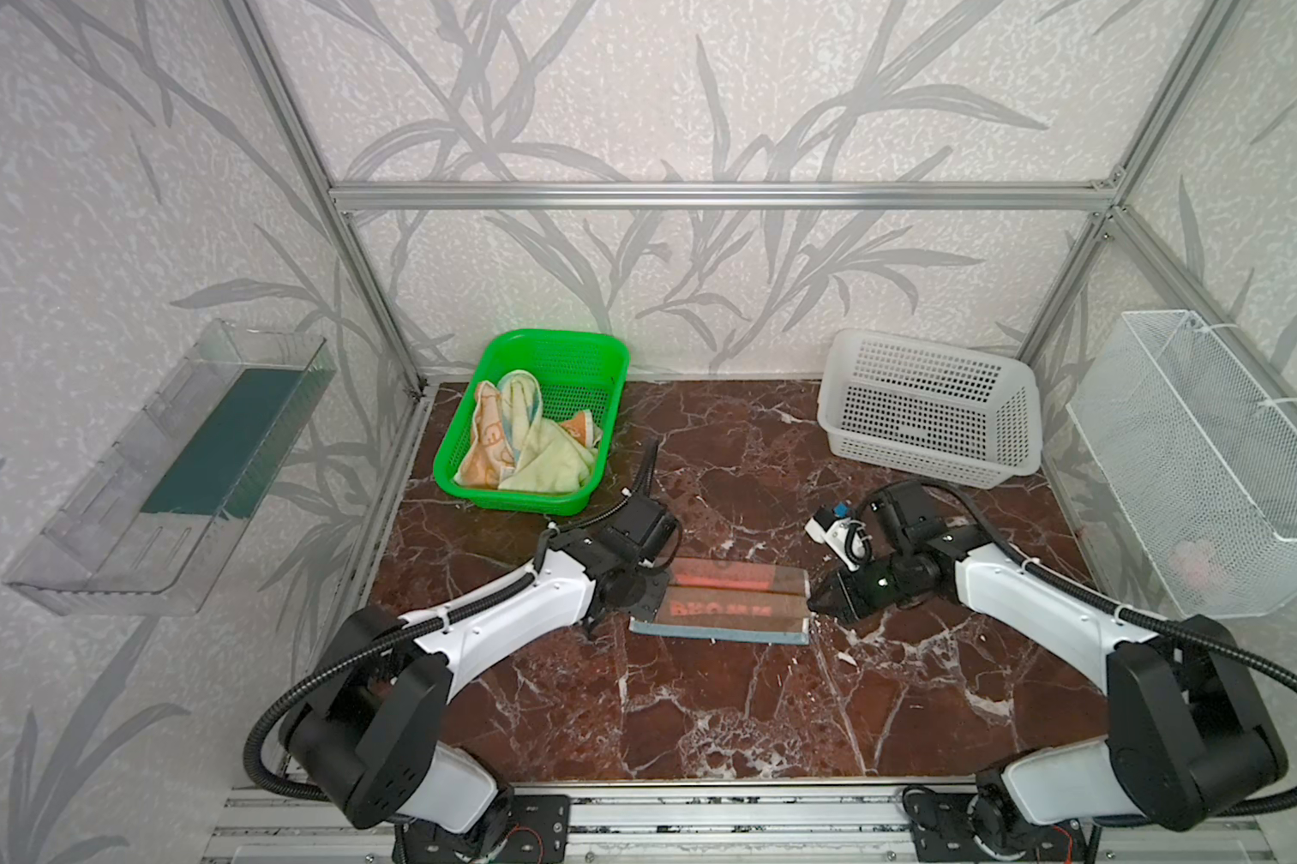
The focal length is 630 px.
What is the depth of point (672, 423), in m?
1.18
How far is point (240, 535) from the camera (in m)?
0.64
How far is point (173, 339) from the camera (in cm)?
70.4
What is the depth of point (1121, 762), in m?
0.47
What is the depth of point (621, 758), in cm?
80.8
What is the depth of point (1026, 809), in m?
0.63
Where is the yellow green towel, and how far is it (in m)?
(548, 457), 1.038 m
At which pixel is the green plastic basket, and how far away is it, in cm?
(531, 429), 106.6 cm
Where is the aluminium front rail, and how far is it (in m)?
(606, 828), 0.767 m
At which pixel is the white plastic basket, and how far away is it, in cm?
(969, 417), 117.5 cm
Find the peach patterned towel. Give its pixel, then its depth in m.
(489, 458), 1.034 m
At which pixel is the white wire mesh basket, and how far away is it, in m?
(1217, 526), 0.787 m
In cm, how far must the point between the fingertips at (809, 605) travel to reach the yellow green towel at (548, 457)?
47.6
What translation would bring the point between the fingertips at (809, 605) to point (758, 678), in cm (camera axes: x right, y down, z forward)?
-6.9, 10.4, 1.2
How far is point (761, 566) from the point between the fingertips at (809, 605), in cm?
13.0
